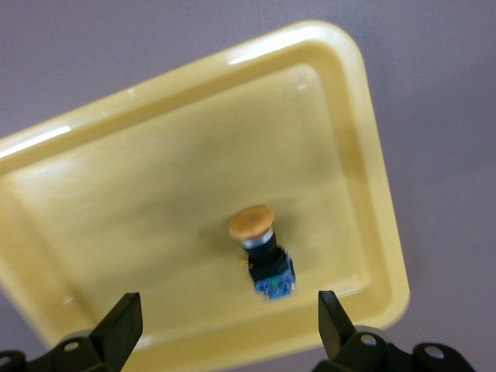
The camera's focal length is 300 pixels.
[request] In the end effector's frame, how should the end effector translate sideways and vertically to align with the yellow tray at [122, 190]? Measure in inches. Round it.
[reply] Left: 4 inches, up: 2 inches.
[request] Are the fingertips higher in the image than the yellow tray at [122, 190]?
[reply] No.
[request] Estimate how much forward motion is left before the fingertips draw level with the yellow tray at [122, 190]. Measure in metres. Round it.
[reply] 0.10 metres.
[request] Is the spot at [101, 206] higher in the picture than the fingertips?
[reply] Yes.
